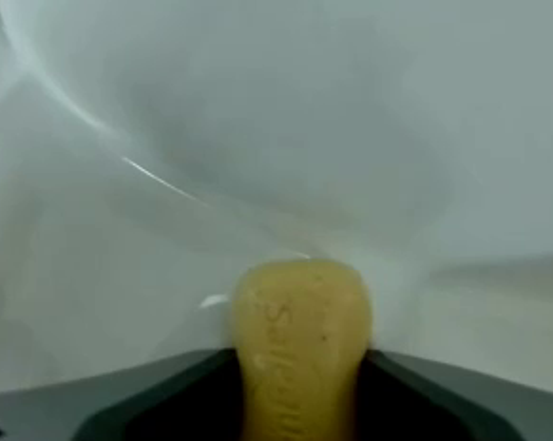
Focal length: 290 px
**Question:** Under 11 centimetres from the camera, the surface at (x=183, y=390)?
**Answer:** Yes.

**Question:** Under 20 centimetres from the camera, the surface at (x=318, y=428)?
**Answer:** Yes.

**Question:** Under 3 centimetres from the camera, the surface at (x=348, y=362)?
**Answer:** No.

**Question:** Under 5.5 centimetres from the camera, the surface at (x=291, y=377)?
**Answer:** No.

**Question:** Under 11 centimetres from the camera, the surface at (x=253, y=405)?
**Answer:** Yes.

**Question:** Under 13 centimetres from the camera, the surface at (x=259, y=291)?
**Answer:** Yes.

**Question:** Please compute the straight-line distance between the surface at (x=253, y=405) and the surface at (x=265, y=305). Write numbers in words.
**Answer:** Three centimetres.

